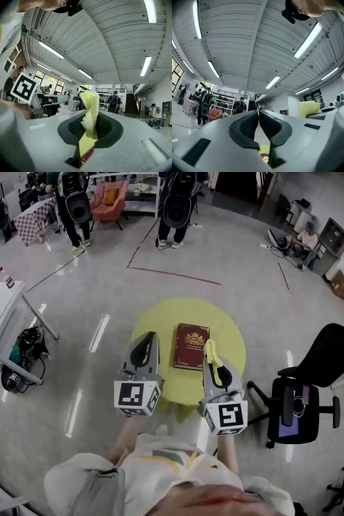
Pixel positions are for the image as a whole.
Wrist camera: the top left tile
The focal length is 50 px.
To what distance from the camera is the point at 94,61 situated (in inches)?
87.46

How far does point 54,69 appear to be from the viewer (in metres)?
3.540

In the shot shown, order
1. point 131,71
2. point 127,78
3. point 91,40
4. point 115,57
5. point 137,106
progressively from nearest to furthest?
point 91,40
point 115,57
point 131,71
point 127,78
point 137,106

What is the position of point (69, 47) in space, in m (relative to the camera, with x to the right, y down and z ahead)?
(-0.682, -1.517, 1.681)

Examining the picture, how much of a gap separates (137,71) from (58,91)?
6739 mm

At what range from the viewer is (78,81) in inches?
195.51

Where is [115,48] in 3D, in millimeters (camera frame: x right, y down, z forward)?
(934, -1256, 1250)

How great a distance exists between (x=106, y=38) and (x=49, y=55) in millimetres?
2845

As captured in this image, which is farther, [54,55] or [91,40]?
[54,55]

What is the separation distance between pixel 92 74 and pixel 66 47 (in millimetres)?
2194

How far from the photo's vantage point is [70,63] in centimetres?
242.5

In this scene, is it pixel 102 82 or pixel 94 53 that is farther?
pixel 102 82

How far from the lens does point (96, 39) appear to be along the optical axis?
1201mm

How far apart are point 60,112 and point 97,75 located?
3192 mm

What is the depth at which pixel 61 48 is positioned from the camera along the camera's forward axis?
5.818ft

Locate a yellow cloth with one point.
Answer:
(90, 102)

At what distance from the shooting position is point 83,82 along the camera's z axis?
5288mm

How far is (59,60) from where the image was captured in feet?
8.603
